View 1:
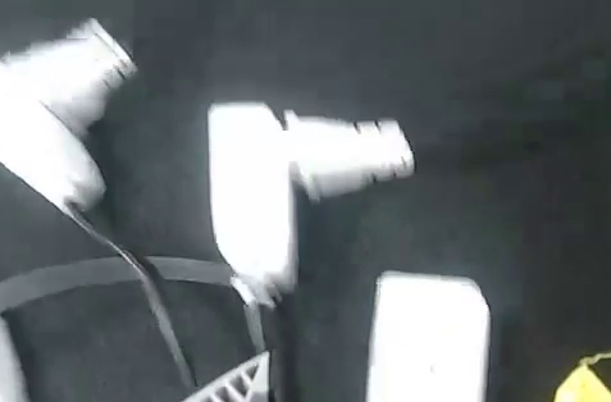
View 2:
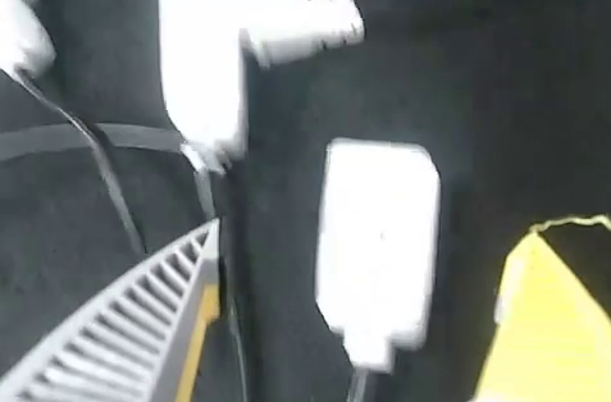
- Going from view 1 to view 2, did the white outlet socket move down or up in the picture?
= up
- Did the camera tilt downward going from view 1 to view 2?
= yes
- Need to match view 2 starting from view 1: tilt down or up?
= down
